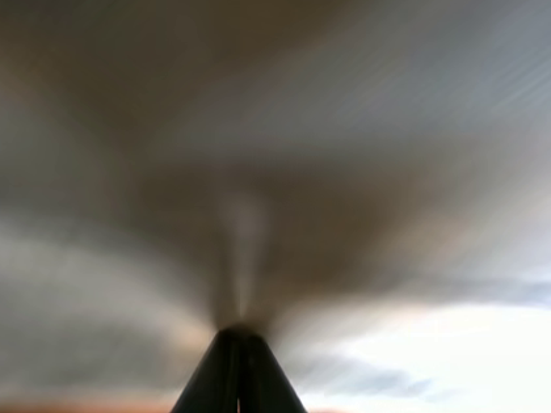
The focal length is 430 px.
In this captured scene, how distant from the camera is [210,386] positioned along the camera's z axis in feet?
0.22

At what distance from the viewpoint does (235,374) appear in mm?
81

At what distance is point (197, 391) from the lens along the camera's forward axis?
0.215 ft

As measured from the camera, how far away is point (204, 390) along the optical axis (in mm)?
66
